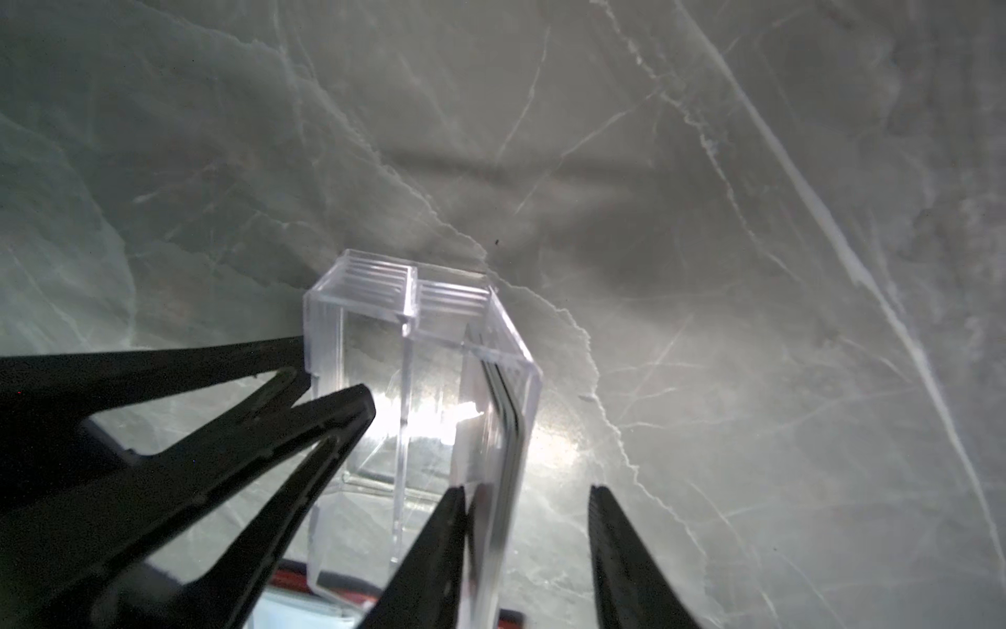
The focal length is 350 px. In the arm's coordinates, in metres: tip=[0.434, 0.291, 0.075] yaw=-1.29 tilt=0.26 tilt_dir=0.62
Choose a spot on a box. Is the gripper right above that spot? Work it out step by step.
Box: at (414, 349)
Going straight down, the gripper lands at: (532, 402)
Offset right in the image ≈ -0.048 m
Offset up in the image ≈ 0.020 m
Image right, in the arm's axes = (cos(yaw), sin(yaw)) = (cos(-1.29), sin(-1.29)) = (0.277, -0.961)
Image up, in the arm's axes = (-sin(yaw), cos(yaw)) = (0.961, 0.277)
Move = offset right × image right + offset up × image up = -0.048 × (0.277, -0.961) + 0.020 × (0.961, 0.277) = (0.006, 0.052) m
New position = tip + move = (0.434, 0.291) + (0.006, 0.052) = (0.440, 0.343) m
Length of the move = √(0.006² + 0.052²) = 0.052 m
Lined up (within 0.02 m)? 0.052 ≥ 0.02, so no
